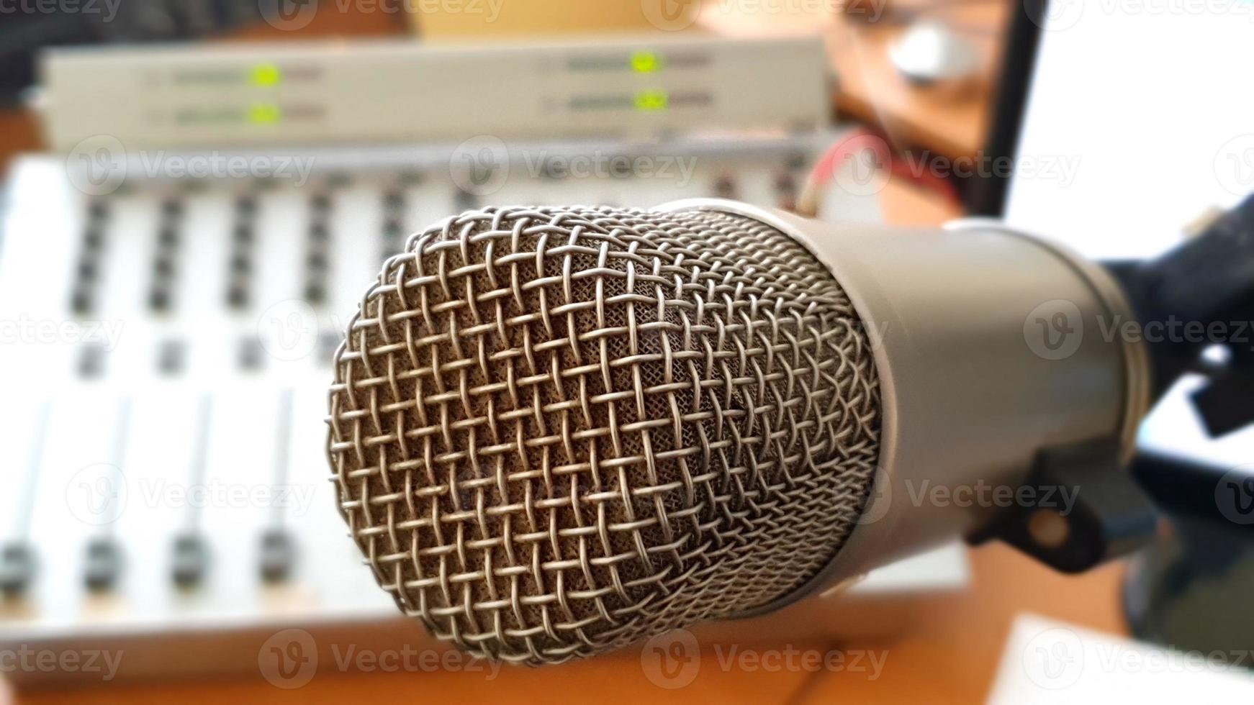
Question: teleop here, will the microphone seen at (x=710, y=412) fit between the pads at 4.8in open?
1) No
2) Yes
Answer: 2

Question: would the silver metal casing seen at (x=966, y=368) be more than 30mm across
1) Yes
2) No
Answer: 1

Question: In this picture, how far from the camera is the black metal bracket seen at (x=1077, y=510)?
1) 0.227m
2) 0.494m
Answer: 1

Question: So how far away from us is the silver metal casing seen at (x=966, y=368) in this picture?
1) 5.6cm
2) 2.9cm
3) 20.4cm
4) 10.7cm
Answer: 3

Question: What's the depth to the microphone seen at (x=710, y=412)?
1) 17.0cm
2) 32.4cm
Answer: 1

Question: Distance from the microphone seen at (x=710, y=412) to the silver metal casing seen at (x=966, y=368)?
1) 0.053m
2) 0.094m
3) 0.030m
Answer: 1

